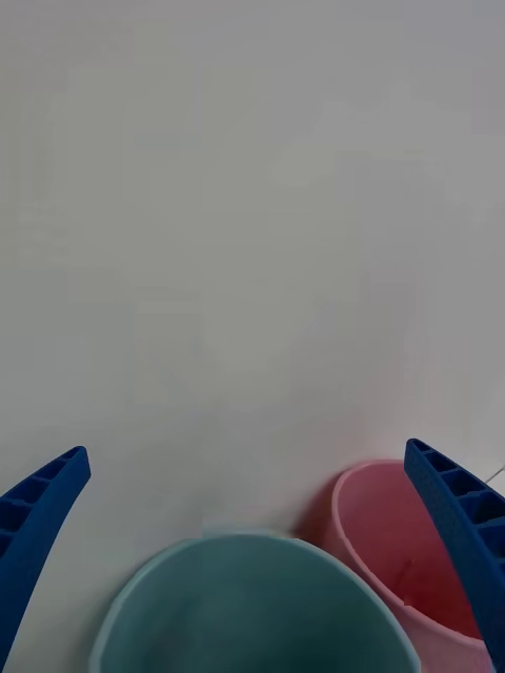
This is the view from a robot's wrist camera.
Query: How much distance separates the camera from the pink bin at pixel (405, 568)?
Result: about 40.7 centimeters
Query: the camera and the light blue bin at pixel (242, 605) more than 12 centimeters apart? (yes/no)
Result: yes
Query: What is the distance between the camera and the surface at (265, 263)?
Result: about 21.5 centimeters
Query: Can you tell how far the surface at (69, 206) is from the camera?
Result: about 14.8 centimeters
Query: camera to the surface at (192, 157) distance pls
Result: about 17.0 centimeters
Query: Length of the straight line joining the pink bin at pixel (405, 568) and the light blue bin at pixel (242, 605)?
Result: about 21.1 centimeters
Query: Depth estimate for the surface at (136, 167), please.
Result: about 15.8 centimeters
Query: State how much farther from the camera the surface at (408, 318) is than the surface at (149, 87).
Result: about 17.6 centimeters
